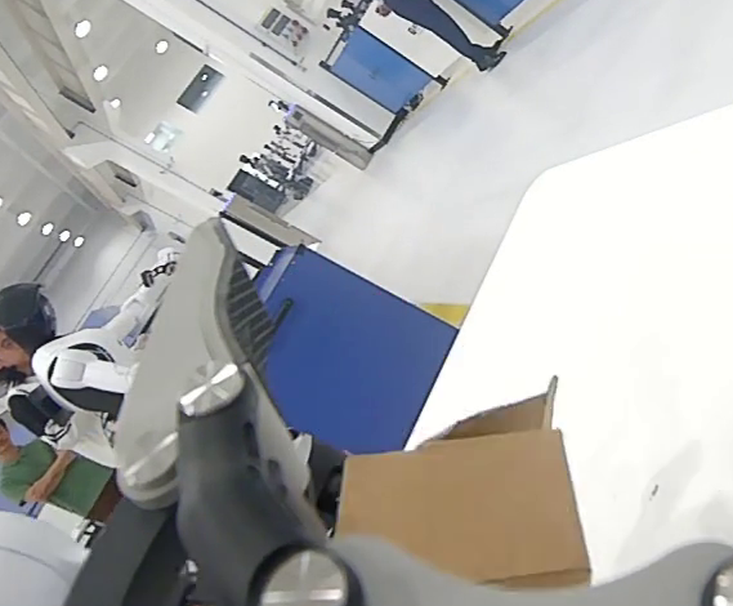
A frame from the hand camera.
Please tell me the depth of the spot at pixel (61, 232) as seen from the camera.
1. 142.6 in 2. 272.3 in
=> 2
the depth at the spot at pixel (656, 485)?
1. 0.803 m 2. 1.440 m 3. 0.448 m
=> 3
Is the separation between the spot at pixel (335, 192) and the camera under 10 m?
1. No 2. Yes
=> 2
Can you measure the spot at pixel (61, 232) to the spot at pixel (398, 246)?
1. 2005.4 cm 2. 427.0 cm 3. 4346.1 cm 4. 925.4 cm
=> 2
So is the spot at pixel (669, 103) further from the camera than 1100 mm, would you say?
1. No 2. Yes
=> 2
